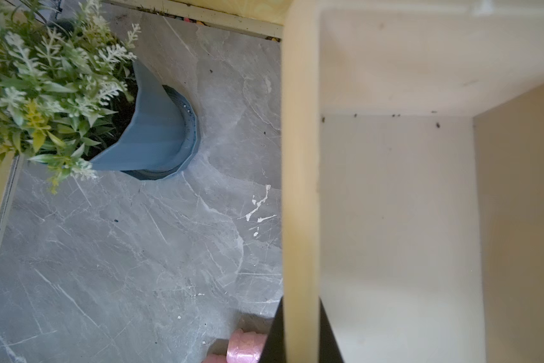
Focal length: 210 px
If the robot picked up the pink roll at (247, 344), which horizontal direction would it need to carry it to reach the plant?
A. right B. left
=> B
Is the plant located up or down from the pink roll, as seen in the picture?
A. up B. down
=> A
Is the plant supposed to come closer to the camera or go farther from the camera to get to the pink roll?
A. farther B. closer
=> A
